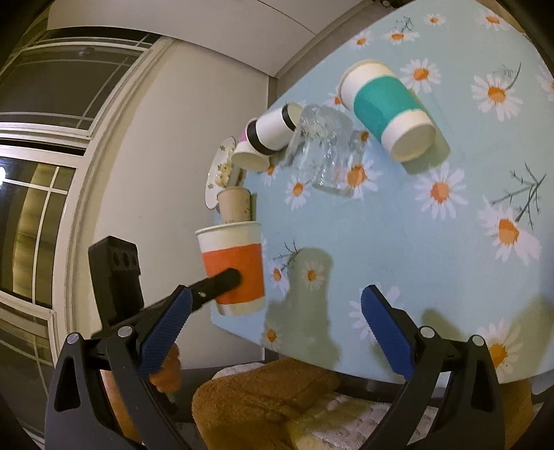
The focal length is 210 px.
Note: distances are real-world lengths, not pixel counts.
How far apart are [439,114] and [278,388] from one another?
1.767 feet

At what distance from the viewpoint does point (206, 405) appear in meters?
0.290

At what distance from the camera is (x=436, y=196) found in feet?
0.486

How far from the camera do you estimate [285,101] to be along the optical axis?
389mm

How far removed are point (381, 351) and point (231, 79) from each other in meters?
1.542

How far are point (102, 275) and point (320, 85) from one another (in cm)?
41.0

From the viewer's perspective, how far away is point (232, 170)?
1.554 ft

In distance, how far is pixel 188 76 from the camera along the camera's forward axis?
0.944m

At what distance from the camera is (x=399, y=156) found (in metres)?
0.162

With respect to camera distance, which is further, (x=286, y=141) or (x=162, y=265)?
(x=162, y=265)

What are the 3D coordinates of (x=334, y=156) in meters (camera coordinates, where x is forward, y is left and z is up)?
(0.260, -0.079, 0.096)

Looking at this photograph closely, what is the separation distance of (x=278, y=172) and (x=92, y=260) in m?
0.313

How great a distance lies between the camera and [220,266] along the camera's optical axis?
195 millimetres

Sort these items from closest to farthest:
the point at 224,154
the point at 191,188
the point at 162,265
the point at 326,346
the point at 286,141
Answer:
the point at 326,346, the point at 286,141, the point at 224,154, the point at 162,265, the point at 191,188

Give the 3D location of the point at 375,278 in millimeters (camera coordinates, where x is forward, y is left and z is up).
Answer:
(191, -100, -49)

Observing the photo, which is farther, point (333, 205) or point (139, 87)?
point (139, 87)

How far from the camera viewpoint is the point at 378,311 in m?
0.087

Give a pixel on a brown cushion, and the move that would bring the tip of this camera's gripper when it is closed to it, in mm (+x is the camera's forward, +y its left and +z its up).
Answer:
(262, 391), offset (226, 26, -307)
